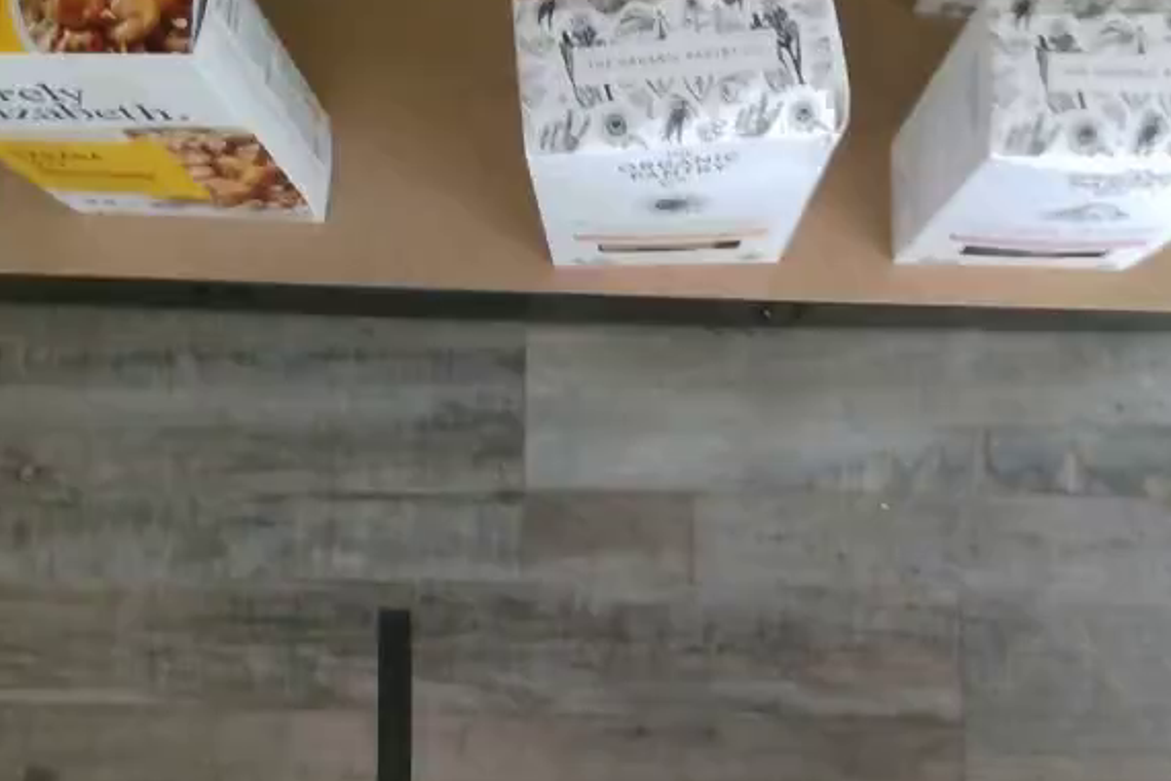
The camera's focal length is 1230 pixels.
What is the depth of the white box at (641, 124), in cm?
46.7
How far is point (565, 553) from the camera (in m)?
0.704
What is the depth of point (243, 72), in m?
0.505
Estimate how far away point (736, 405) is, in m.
0.716
